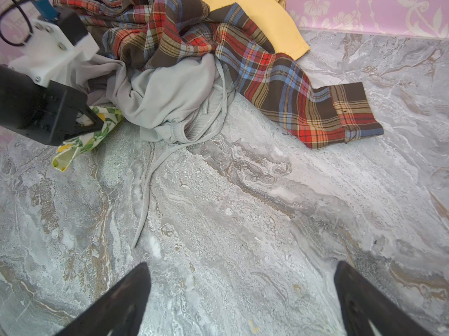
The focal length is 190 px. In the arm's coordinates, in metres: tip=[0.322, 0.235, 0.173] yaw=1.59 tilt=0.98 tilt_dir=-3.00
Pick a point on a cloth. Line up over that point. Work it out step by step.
Cloth: at (161, 33)
Going straight down, the gripper lands at: (262, 274)
Gap right in the picture ≈ -0.132 m
Gap up in the picture ≈ 0.315 m
Picture right, in the arm's axes = (cos(yaw), sin(yaw)) = (cos(1.59), sin(1.59)) = (-0.019, 1.000)
Picture up, in the arm's axes = (-sin(yaw), cos(yaw)) = (-1.000, -0.019)
Move = gap right * picture right + gap up * picture up = -0.132 * (-0.019, 1.000) + 0.315 * (-1.000, -0.019) = (-0.312, -0.138) m
Goal = tip + move = (0.322, 0.235) + (-0.312, -0.138) = (0.010, 0.097) m
Length of the move = sqrt((-0.312)^2 + (-0.138)^2) = 0.341 m
Lined up before the move (within 0.02 m)? 0.341 >= 0.02, so no
